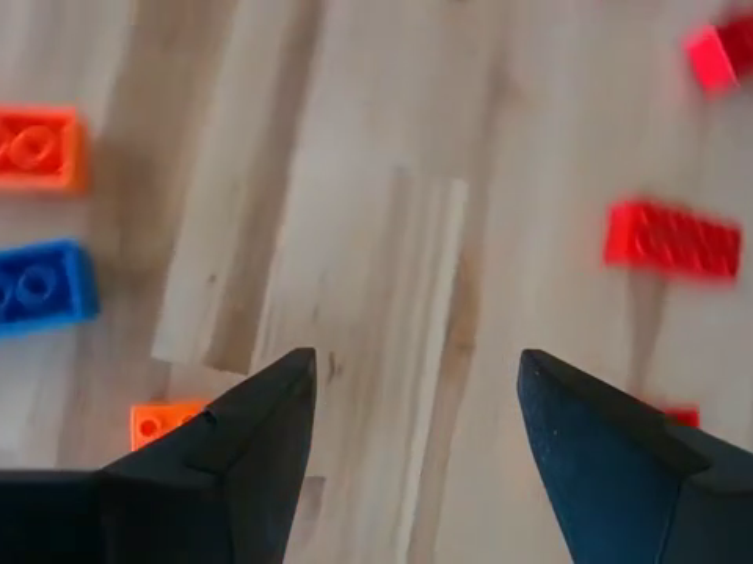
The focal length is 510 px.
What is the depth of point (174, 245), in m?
0.232
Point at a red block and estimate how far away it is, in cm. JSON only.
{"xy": [675, 242], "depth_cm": 24.8}
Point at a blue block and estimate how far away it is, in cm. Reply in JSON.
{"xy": [16, 290], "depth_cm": 20.2}
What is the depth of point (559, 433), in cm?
8.9
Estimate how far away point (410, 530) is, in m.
0.238
